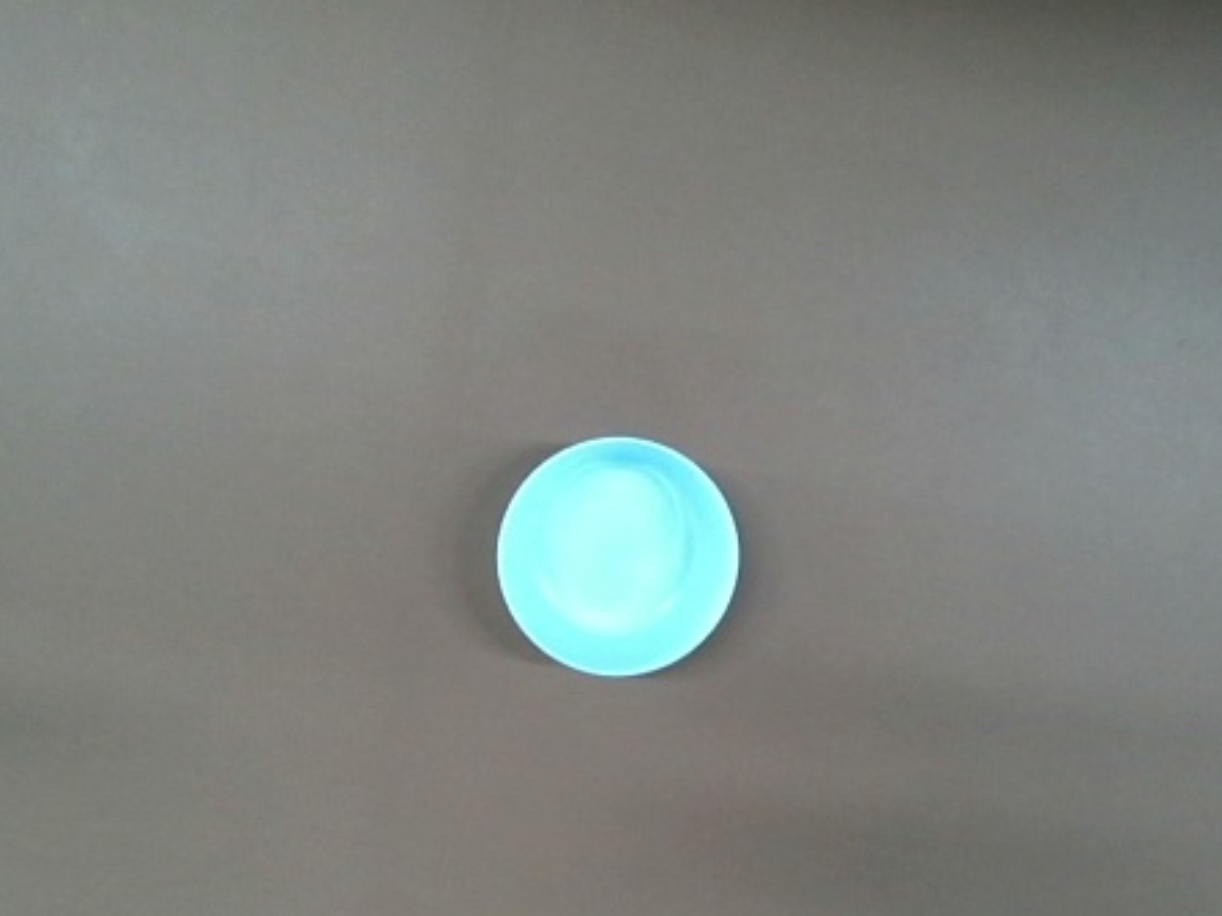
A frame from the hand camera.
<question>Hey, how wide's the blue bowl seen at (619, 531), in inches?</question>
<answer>4.7 in</answer>
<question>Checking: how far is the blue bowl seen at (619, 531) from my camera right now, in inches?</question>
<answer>22.2 in</answer>
